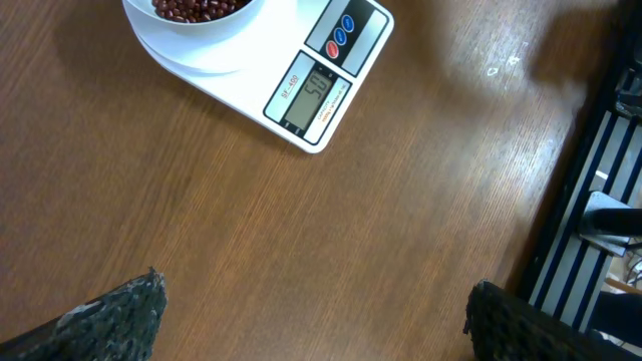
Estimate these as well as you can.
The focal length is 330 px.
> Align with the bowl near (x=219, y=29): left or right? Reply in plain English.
That's left.
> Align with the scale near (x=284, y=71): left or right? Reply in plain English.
That's left.
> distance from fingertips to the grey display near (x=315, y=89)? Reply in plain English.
My estimate: 0.225m.
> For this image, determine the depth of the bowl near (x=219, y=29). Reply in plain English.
Looks like 0.234m.
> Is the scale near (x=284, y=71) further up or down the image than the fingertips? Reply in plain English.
The scale near (x=284, y=71) is further up in the image.
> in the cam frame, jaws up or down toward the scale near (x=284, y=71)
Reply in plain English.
The gripper should go up.
